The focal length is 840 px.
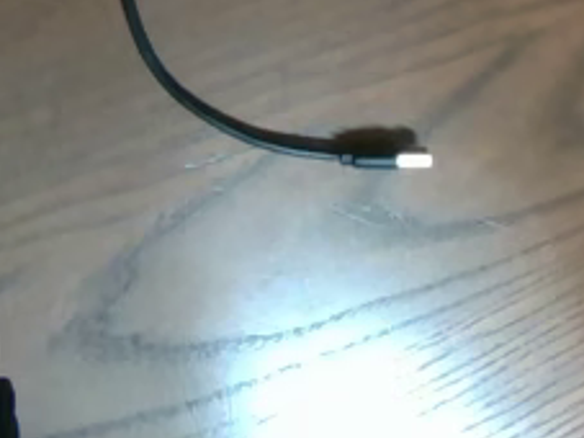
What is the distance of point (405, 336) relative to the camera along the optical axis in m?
0.35

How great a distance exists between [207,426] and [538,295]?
148 mm

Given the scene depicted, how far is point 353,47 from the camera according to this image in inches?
12.73

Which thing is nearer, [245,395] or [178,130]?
[178,130]

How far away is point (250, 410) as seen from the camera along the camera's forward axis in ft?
1.14

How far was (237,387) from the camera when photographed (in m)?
0.34

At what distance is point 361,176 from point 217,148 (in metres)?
0.06

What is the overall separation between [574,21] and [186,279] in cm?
19.1

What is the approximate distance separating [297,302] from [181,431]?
0.07 metres

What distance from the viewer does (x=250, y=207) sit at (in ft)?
1.08

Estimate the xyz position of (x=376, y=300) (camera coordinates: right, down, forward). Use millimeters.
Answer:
(36, 33, 347)

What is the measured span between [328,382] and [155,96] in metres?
0.13

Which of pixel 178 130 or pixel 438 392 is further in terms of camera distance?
pixel 438 392

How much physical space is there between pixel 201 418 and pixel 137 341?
4.1 cm

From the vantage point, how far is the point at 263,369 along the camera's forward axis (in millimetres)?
344

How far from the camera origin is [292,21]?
317 mm

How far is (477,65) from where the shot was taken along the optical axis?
33.4 centimetres

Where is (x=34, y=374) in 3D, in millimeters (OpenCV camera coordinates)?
(-92, 56, 327)

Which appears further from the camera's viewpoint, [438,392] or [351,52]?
[438,392]

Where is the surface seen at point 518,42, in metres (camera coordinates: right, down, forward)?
(0.094, -0.073, 0.335)

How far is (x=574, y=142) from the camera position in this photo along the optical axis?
349mm
